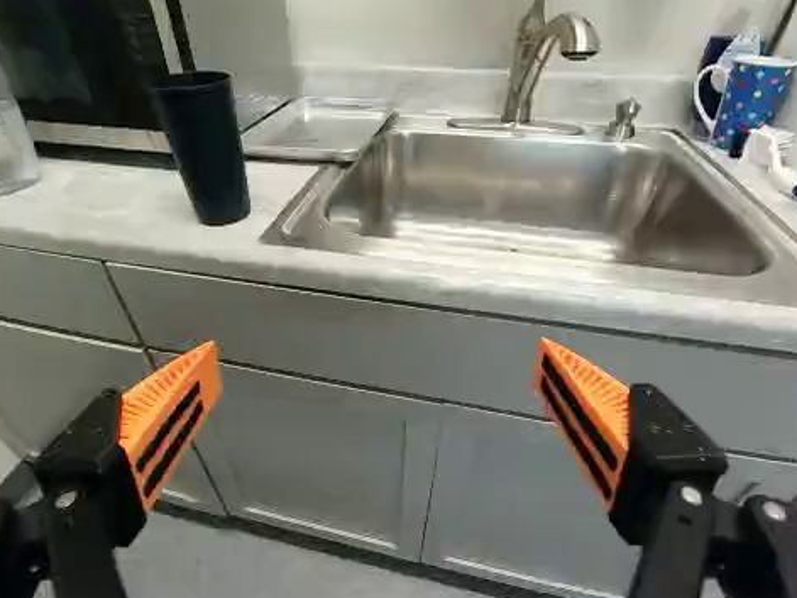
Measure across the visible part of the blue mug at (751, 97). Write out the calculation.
Real size ≈ 11.8 cm
Opposite edges: (734, 58), (763, 123)
Size in the image = √((763 − 734)² + (123 − 58)²) = 71 px
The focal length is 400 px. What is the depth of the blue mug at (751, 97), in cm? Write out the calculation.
Distance from the camera = focal length × real size / size in the image = 400 × 11.8 / 71 = 66.5 cm
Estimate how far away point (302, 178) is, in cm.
62.4
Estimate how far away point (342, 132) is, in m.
0.788
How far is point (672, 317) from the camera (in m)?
0.388
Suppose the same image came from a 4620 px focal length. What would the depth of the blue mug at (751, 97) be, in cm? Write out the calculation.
Distance from the camera = focal length × real size / size in the image = 4620 × 11.8 / 71 = 767.8 cm
